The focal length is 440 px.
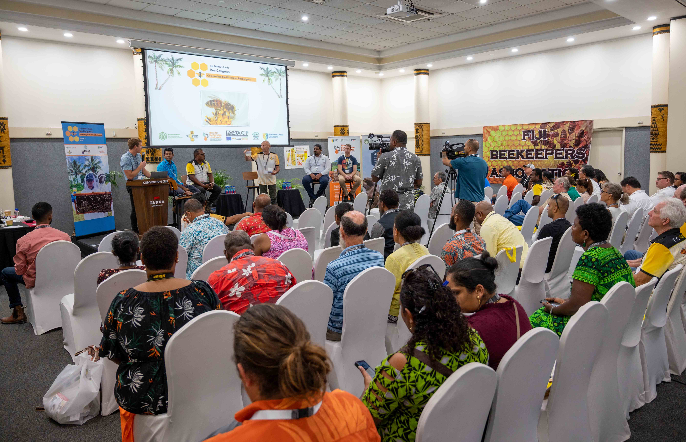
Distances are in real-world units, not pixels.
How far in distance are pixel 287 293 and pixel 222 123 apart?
27.6 feet

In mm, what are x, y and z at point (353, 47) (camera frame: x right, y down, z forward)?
(289, -4987, 12602)

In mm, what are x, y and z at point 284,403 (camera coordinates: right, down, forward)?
(-135, 421, 1011)

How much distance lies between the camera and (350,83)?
561 inches

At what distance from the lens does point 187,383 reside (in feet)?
6.12

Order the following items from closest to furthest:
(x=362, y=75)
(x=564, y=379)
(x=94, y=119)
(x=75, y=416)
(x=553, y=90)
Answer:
(x=564, y=379) < (x=75, y=416) < (x=94, y=119) < (x=553, y=90) < (x=362, y=75)

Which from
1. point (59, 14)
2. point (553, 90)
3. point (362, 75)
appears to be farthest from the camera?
point (362, 75)

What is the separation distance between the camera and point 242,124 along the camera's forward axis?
1018 cm

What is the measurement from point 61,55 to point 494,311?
10161 mm

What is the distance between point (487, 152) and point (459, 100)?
72.8 inches

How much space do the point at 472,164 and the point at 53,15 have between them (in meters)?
7.66

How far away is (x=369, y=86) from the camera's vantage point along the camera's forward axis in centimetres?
1479

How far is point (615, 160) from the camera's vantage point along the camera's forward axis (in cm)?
1072

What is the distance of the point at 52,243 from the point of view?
12.9 ft

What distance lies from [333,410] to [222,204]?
8.16 m

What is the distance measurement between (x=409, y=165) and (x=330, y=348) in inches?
132

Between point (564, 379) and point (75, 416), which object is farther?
point (75, 416)

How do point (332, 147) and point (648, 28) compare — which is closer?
point (648, 28)

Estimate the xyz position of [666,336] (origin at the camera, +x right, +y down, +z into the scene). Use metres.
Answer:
(2.30, 0.82, 3.12)

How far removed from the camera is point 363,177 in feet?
43.0

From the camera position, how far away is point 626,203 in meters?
5.63

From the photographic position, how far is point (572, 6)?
9.40 meters
